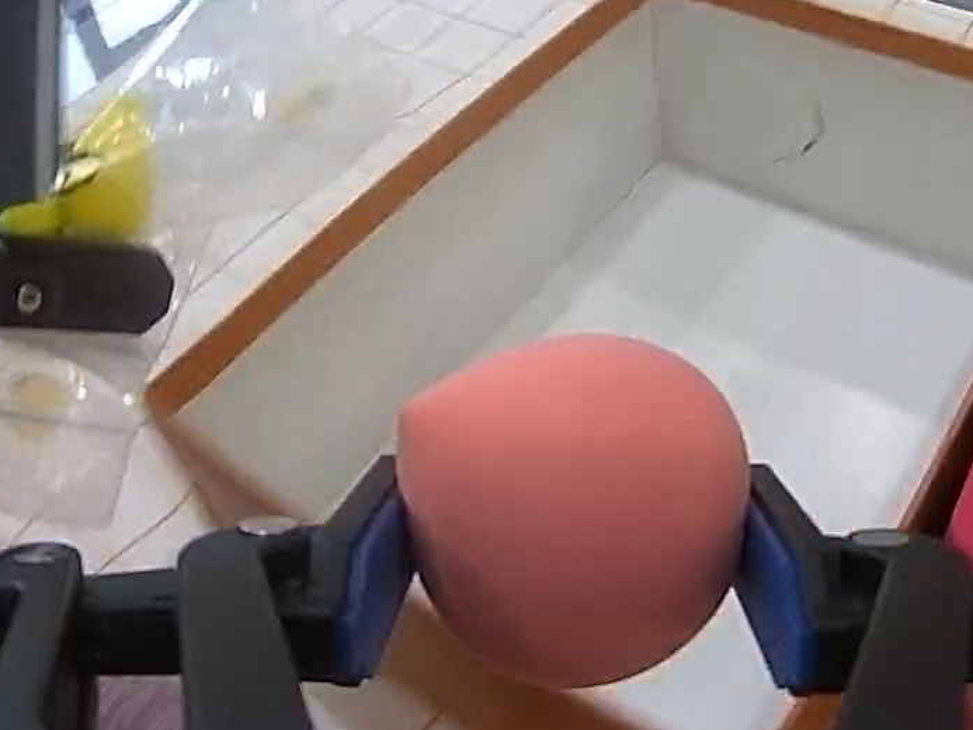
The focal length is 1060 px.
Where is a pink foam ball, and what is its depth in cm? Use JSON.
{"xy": [574, 479], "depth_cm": 11.5}
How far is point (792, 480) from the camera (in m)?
0.388
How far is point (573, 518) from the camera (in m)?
0.114
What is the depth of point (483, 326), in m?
0.449
